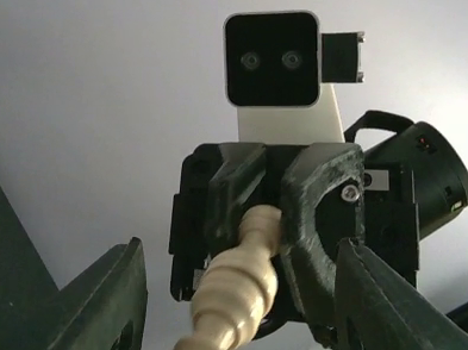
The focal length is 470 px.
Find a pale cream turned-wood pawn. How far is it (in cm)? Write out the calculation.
Position in the image: (232, 298)
Edge pixels: (197, 289), (261, 318)
Size in the image = sqrt((261 - 197)^2 + (318 - 289)^2) = 70 px
True size ≈ 1.5 cm
Distance = focal length * true size / size in the image = 470 * 1.5 / 70 = 10.1 cm
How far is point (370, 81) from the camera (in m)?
0.740
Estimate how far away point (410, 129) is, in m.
0.279
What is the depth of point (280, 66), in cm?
20.6
